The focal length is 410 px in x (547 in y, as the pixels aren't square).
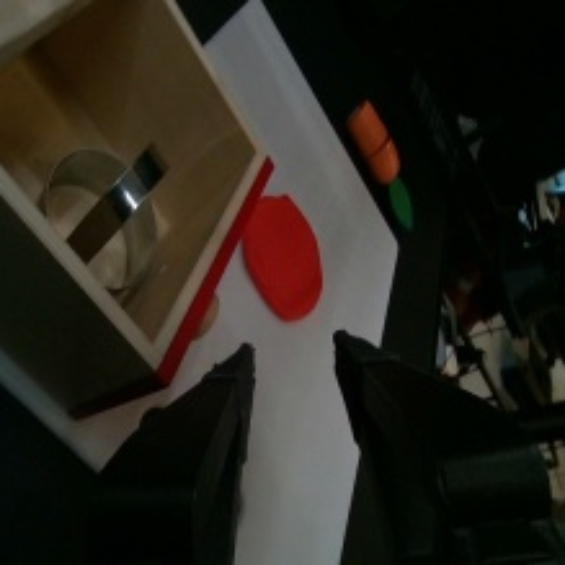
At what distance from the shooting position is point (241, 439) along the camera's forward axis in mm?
121

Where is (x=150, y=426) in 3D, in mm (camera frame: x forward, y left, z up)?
(90, 29, -24)

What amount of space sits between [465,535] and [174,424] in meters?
0.061

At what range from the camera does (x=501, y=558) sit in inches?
2.61

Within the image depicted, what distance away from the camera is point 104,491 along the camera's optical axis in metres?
0.071

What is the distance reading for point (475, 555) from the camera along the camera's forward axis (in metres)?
0.067

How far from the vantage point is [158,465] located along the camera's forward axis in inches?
2.98

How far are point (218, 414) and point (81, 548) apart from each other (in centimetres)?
16.9

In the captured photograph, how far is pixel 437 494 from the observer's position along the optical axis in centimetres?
7.4

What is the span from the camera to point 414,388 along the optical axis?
0.098 meters

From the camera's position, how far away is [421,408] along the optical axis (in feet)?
0.290

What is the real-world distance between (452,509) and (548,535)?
0.017m

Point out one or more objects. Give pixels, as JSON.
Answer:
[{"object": "round metal cutter", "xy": [107, 205]}]

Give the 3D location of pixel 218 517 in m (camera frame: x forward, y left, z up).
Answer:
(0.106, 0.017, -0.047)
